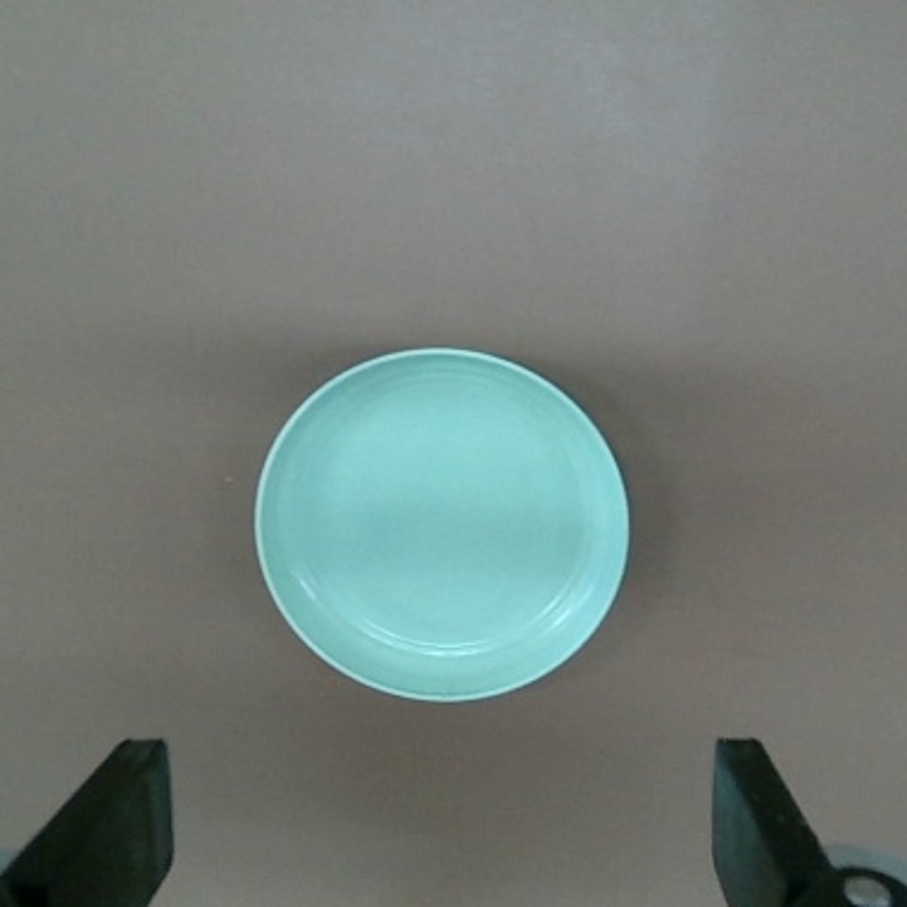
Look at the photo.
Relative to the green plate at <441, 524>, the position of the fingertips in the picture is lower.
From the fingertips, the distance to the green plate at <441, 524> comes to 347 millimetres.
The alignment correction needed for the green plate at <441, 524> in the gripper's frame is 24 millimetres to the left and 31 millimetres down.
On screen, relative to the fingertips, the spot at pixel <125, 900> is lower.
